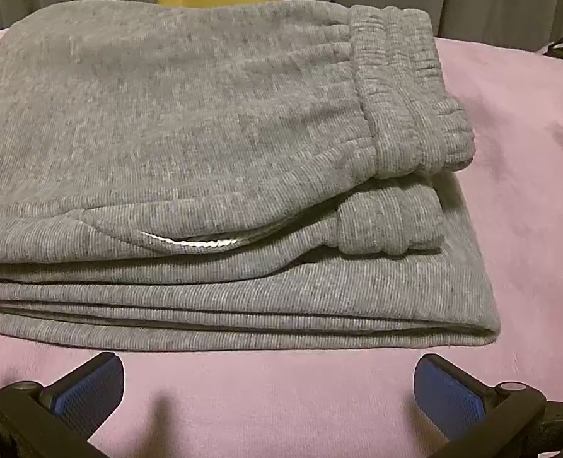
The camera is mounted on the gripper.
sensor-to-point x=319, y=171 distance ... 22.4 cm
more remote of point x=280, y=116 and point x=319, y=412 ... point x=280, y=116
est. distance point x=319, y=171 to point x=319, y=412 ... 11.3 cm
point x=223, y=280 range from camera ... 21.8 cm
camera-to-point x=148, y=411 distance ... 20.0 cm
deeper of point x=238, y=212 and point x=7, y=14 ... point x=7, y=14
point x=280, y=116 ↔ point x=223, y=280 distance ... 9.7 cm
